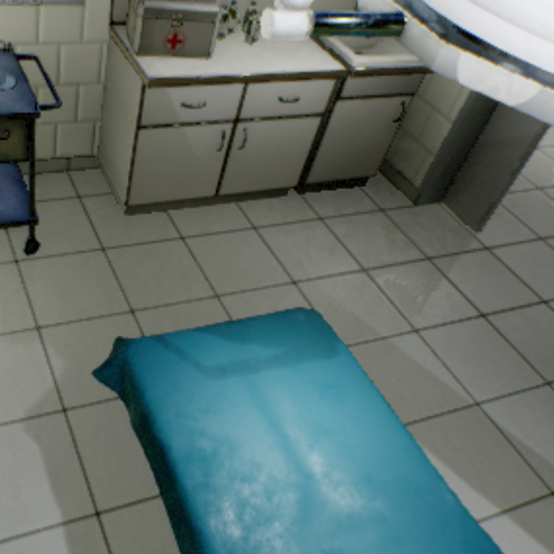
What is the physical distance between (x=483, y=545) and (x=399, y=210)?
10.0 ft

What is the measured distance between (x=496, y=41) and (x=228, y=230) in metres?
2.97

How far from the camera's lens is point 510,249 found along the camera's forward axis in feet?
15.0

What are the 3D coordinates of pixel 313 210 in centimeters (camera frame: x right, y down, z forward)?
(20, -43, 430)

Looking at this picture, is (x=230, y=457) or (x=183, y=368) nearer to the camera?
(x=230, y=457)

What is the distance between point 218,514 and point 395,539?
46cm

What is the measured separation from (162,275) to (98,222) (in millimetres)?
557

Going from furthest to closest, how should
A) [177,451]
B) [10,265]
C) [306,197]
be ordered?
[306,197]
[10,265]
[177,451]

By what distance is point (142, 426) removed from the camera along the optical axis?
1.75 m

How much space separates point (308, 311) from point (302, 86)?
189cm

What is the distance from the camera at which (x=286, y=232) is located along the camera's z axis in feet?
13.3

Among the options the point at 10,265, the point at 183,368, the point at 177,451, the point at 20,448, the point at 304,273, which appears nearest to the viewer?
the point at 177,451

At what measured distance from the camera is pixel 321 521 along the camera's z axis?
65.5 inches

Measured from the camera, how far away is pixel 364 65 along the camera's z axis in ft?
12.3

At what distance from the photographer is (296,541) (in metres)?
1.59

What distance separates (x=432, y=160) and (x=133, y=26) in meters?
2.26

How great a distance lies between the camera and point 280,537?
1582mm

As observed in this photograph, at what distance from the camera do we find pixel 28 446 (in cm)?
245

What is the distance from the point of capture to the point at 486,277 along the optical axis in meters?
4.26

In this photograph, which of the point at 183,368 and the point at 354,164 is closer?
the point at 183,368

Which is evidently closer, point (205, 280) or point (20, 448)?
point (20, 448)

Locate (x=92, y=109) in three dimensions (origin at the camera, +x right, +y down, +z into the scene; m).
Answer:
(-1.15, -1.03, 3.70)

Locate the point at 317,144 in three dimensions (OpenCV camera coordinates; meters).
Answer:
(0.21, -0.83, 4.10)
